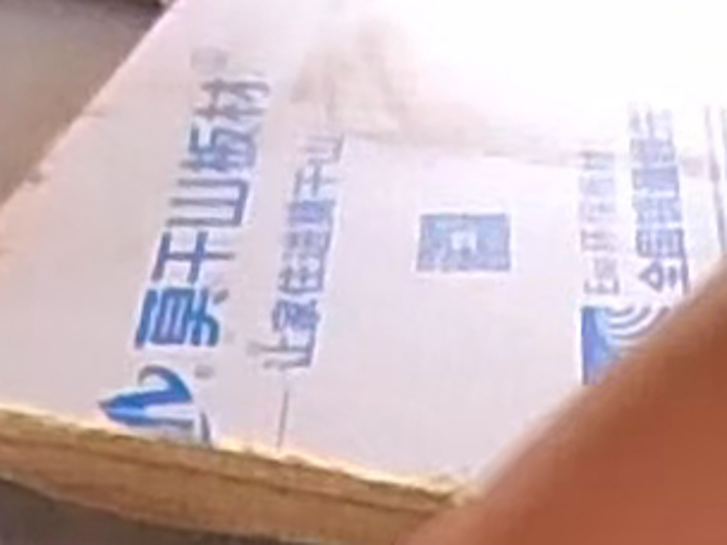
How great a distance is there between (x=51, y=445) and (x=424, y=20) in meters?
0.28

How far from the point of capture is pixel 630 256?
0.68 metres

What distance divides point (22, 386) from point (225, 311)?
0.07 m

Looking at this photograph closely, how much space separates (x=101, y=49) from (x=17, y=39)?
0.05 meters

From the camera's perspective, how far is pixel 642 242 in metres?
0.68

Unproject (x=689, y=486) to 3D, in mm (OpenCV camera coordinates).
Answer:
(68, 45, 383)

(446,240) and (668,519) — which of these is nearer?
(668,519)

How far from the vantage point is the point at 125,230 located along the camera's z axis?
70.5cm

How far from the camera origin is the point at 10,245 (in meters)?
0.70

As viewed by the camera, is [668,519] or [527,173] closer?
[668,519]

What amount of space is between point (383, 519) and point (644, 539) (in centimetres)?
22.0

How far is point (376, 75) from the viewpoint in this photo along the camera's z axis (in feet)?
2.59

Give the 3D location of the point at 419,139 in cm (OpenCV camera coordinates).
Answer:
(2.3, -5.4, 75.5)

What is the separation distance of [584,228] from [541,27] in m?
0.17

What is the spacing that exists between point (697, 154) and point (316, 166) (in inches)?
6.06

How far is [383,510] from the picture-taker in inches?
23.49

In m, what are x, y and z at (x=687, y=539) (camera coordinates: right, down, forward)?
(0.068, 0.056, 0.385)

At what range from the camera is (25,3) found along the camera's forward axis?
90.0cm

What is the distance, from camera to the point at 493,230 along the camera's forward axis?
691 millimetres

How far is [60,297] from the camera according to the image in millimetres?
673
